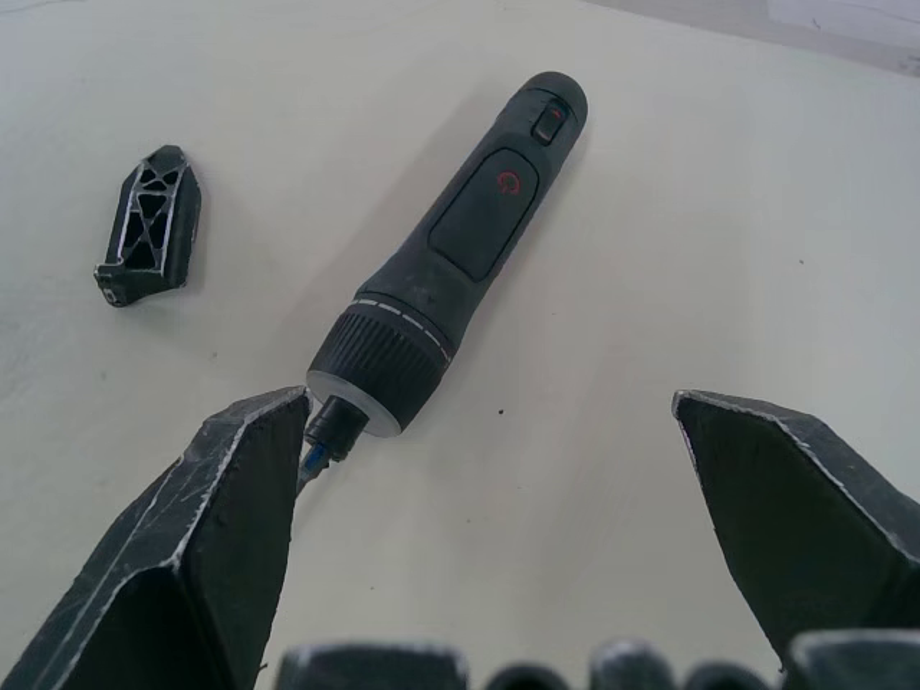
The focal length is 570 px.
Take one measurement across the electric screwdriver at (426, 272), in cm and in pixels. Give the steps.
Actual size ≈ 3.2 cm
Opposite edges: (396, 252), (476, 305)
Apparent size = √((476 − 396)² + (305 − 252)²) = 96 px
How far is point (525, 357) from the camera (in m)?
0.197
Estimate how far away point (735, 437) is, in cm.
8.4
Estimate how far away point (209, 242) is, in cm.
20.5
